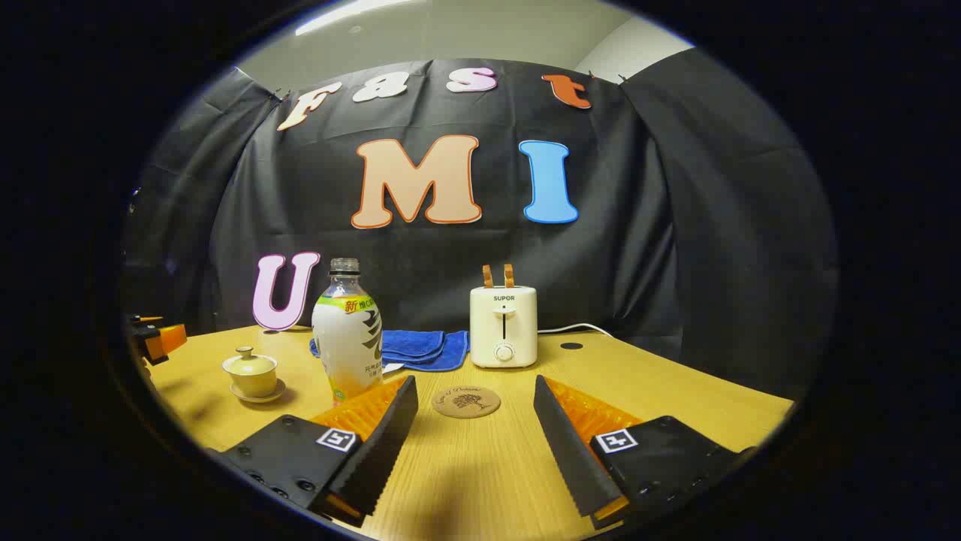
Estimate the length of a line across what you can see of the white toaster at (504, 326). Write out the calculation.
Physical size ≈ 12.0 cm
Edge pixels: (470, 326), (537, 326)
Apparent size = 537 - 470 = 67 px
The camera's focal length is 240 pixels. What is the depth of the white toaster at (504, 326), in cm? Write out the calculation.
Depth = focal length * physical size / apparent size = 240 * 12.0 / 67 = 43.0 cm
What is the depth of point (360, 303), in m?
0.171
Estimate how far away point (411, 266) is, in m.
0.634
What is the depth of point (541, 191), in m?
0.623
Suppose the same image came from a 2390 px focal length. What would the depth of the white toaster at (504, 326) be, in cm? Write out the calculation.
Depth = focal length * physical size / apparent size = 2390 * 12.0 / 67 = 428.1 cm
